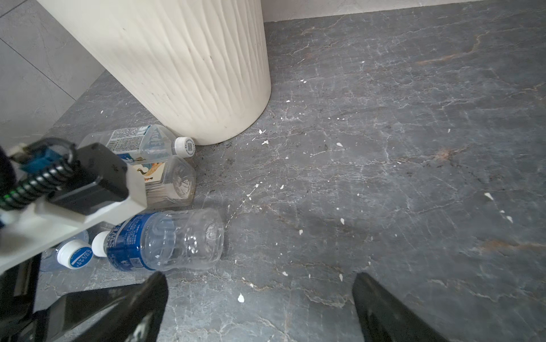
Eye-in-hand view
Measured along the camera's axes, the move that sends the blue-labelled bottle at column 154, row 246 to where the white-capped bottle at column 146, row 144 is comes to 5 centimetres to the left, 11 centimetres up and 7 centimetres forward.
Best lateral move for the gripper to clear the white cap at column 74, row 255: right.
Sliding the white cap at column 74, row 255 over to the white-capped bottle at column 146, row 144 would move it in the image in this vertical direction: up.
